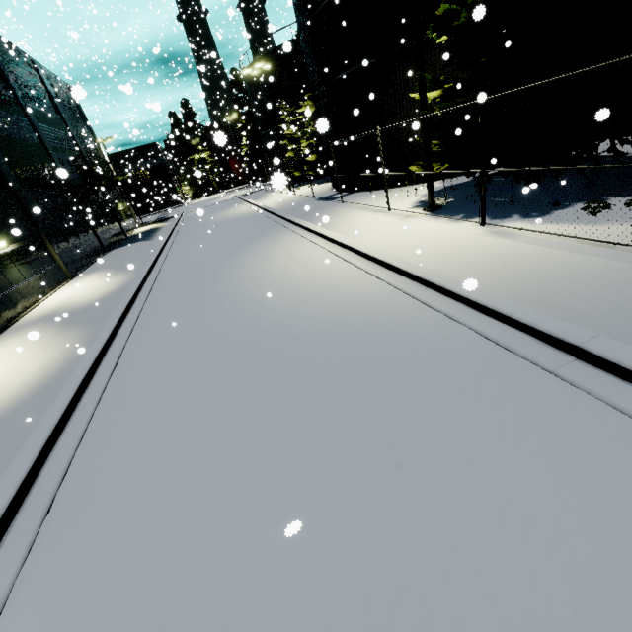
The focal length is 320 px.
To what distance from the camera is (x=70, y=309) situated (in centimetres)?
1323

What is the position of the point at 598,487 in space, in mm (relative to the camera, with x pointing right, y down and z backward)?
(2485, 1505, -2775)

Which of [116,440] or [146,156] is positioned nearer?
[116,440]

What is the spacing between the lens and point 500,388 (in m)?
3.98

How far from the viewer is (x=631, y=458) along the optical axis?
2.91m

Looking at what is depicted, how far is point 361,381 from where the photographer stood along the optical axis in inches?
186

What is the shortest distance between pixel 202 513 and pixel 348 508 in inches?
64.9

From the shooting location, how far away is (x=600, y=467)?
2.92m

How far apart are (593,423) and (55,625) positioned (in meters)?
5.59

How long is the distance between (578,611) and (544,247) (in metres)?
6.61

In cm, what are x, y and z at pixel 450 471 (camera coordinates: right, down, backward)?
(138, 159, -323)

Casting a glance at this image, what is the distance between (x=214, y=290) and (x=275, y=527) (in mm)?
8279

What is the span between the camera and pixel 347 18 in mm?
15312

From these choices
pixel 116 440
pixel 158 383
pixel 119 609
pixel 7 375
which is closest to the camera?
pixel 119 609

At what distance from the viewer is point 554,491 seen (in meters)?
2.84

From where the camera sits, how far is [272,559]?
293 cm

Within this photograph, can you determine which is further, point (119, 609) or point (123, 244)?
point (123, 244)

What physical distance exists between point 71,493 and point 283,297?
557cm

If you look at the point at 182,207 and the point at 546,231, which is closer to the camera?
the point at 546,231

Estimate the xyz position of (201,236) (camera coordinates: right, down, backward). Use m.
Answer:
(-7.64, -5.33, -21.17)

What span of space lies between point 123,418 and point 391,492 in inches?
185

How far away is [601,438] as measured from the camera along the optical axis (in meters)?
3.12

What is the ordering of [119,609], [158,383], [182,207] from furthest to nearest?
[182,207] → [158,383] → [119,609]
